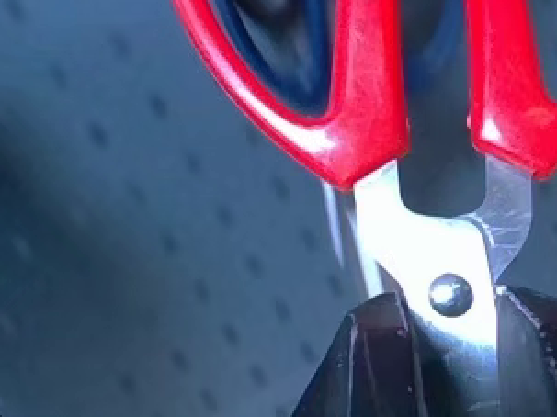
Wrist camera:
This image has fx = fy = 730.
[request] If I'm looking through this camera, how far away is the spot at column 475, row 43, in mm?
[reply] That's 106 mm.
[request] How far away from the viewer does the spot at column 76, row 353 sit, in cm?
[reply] I'd estimate 29.9 cm.
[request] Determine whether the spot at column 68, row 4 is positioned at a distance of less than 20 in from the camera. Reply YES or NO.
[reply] YES.
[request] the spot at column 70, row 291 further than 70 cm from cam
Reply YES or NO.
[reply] NO.
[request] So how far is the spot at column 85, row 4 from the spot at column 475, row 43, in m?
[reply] About 0.173 m, straight-line.
